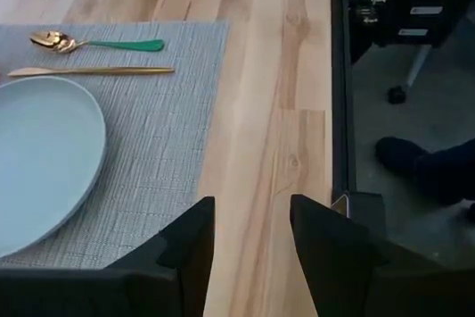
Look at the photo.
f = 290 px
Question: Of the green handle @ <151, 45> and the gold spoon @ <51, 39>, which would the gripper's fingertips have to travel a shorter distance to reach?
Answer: green handle

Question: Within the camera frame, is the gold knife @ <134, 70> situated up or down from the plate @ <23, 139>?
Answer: up

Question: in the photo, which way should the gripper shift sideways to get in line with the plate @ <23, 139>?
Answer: left

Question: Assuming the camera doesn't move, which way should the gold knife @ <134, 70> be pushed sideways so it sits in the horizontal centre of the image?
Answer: right

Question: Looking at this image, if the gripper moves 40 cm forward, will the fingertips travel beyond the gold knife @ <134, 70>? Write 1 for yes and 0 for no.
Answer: 1

